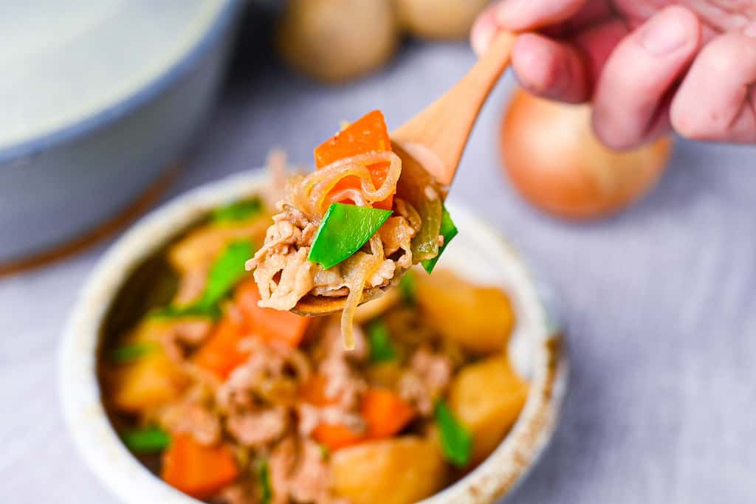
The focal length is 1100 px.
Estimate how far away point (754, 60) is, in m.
0.362
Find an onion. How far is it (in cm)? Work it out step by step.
Pixel: (572, 160)
Edges: (501, 133), (650, 189)
Span in pixels = sqrt((650 - 501)^2 + (189 - 133)^2) = 159 px
Physical span ≈ 7.2 cm
Depth = focal length * physical span / span in pixels = 1100 * 7.2 / 159 = 49.8 cm
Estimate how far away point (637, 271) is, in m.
0.507
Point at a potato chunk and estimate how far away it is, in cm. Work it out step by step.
Pixel: (487, 401)
Edges: (479, 461), (493, 356)
Span in pixels = sqrt((493 - 479)^2 + (461 - 356)^2) = 106 px
Physical span ≈ 3.9 cm
Depth = focal length * physical span / span in pixels = 1100 * 3.9 / 106 = 40.5 cm
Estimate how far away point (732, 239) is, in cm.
51.9
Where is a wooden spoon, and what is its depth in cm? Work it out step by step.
Pixel: (437, 143)
Edges: (319, 315), (509, 34)
Span in pixels = sqrt((509 - 319)^2 + (315 - 34)^2) = 339 px
Physical span ≈ 11.5 cm
Depth = focal length * physical span / span in pixels = 1100 * 11.5 / 339 = 37.3 cm
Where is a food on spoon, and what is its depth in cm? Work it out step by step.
Pixel: (351, 223)
Edges: (260, 305), (413, 162)
Span in pixels = sqrt((413 - 260)^2 + (305 - 162)^2) = 209 px
Physical span ≈ 6.4 cm
Depth = focal length * physical span / span in pixels = 1100 * 6.4 / 209 = 33.7 cm
